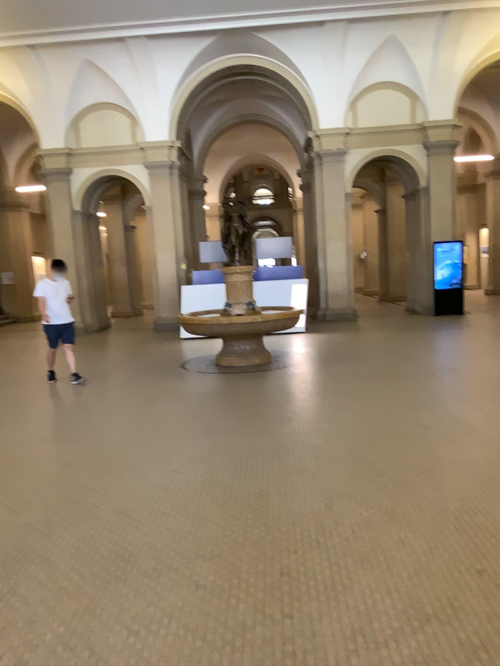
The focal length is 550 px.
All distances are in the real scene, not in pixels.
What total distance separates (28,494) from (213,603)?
75.1 inches

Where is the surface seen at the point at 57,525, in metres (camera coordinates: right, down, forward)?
(-1.14, 1.15, 3.26)

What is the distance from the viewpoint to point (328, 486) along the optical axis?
11.8 ft

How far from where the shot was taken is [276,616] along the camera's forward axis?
2299 millimetres

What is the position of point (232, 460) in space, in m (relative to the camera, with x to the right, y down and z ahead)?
(-0.14, 0.97, 4.16)

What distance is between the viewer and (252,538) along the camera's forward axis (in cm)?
296

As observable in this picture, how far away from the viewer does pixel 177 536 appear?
3.04m

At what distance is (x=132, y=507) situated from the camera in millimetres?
3443

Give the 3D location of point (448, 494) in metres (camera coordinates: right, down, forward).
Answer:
(1.19, 0.99, 3.36)

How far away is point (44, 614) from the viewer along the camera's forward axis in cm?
242

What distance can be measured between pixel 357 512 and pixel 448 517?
0.50 meters

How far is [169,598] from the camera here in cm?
246

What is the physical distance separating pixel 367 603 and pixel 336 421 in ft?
8.65

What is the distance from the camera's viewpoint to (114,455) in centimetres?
441

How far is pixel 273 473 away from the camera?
12.7ft
